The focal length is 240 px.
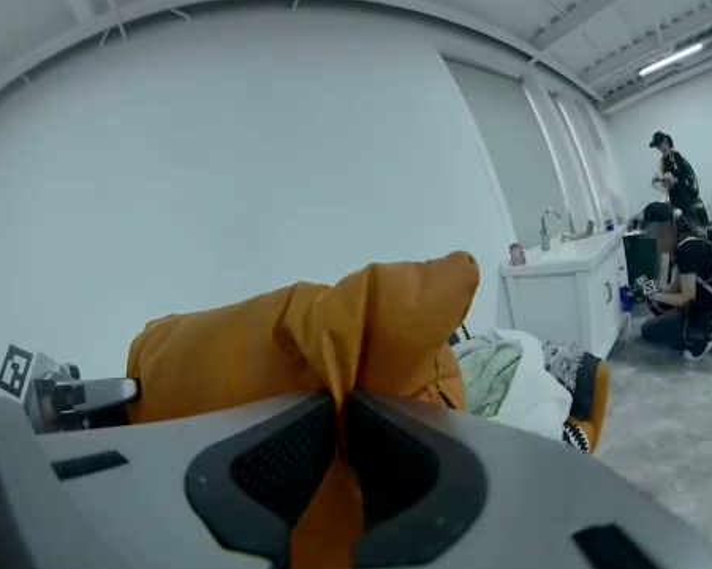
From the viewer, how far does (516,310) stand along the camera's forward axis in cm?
126.6

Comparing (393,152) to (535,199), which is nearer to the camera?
(393,152)

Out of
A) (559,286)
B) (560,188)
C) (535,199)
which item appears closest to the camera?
(559,286)

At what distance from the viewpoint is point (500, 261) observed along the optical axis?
4.275 ft

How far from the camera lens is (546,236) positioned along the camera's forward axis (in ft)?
4.558

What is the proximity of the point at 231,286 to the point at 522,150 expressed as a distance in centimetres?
251.0

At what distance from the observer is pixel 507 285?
128.8cm

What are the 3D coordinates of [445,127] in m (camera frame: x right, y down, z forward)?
(0.535, -0.925, 1.207)

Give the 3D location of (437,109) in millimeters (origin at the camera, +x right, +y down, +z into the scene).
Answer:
(498, -1045, 1196)

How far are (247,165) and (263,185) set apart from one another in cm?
11.5

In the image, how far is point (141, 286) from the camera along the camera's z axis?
0.721 meters

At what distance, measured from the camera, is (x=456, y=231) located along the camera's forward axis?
118.9 centimetres

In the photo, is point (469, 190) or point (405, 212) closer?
point (405, 212)

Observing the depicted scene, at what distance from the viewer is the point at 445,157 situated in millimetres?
1190

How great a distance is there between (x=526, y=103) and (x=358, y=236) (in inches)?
106.14

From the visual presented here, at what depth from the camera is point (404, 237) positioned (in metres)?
1.083

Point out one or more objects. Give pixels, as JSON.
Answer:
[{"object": "white cabinet", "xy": [579, 288]}, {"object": "pillow", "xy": [302, 332]}]

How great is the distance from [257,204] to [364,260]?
498mm
